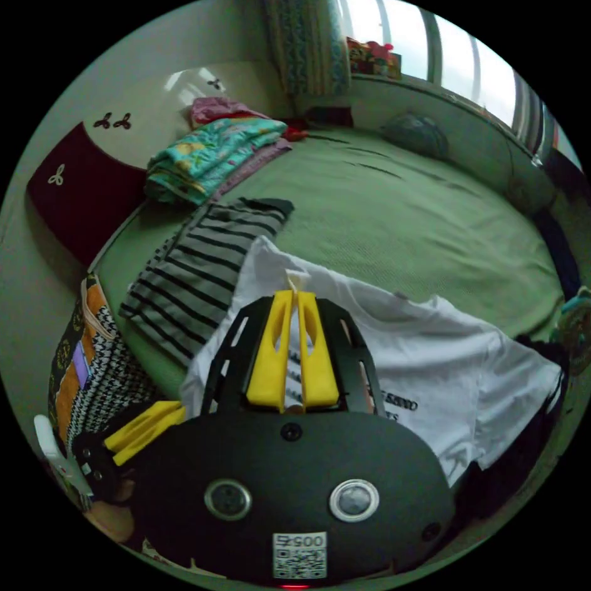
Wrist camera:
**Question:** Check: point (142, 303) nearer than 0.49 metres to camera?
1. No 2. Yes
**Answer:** 2.

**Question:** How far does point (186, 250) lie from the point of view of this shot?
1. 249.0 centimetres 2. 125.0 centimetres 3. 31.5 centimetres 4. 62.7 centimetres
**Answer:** 3.

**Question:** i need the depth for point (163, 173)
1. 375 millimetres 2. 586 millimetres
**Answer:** 1.

